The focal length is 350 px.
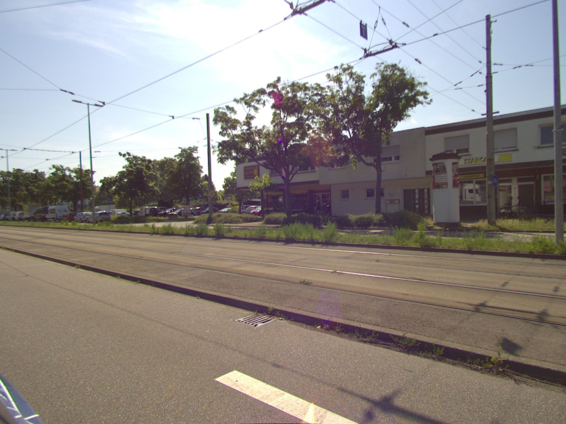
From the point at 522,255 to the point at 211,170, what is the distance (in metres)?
29.3

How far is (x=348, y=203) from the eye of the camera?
34102mm

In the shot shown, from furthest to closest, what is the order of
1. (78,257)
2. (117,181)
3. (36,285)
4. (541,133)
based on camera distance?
(117,181) > (541,133) > (78,257) > (36,285)

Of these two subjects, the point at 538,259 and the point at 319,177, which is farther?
the point at 319,177

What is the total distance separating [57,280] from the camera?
8.29 m

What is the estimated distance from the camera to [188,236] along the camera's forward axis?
18.3 m

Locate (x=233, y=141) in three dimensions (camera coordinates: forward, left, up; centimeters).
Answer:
(2829, 395, 553)

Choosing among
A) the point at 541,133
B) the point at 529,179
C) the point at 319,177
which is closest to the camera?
the point at 541,133

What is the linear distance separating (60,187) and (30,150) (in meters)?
42.3

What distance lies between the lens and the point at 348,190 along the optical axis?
34165 millimetres

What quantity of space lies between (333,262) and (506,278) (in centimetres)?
380

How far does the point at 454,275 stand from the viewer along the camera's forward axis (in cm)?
701

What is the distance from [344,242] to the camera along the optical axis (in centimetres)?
1237

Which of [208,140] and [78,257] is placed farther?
[208,140]

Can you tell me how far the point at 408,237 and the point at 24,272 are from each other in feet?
37.7

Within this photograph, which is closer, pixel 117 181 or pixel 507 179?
pixel 507 179

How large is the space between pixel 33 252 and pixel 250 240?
28.0 feet

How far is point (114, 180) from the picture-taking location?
47.9 m

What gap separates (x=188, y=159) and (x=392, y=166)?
2868 cm

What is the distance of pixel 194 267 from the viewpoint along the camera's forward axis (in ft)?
29.7

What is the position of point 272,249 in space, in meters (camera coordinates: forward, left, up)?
(12.40, 0.35, -1.28)

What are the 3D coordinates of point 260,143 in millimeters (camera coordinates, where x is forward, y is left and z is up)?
(26479, 1653, 5018)

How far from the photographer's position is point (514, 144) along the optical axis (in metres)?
23.6
